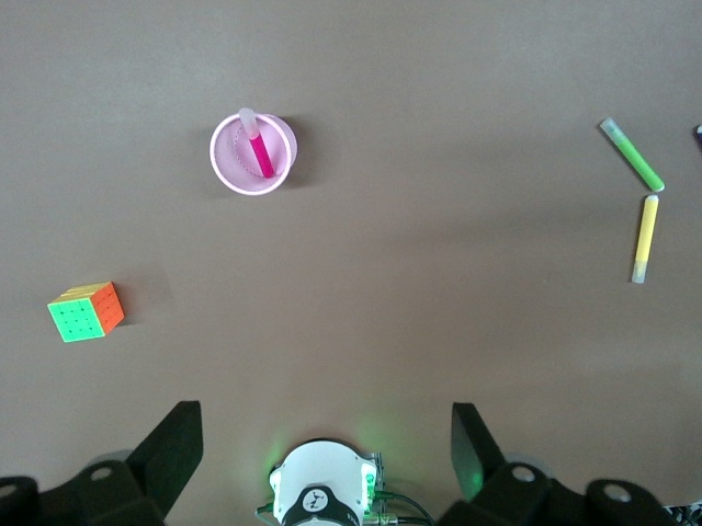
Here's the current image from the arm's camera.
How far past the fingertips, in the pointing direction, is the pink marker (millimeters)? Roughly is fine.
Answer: Approx. 295 mm
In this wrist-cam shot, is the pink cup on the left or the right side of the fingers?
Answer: Left
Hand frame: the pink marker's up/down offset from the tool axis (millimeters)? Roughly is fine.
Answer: 196 mm up
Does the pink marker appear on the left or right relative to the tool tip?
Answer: Left
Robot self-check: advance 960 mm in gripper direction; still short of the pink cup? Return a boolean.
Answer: False
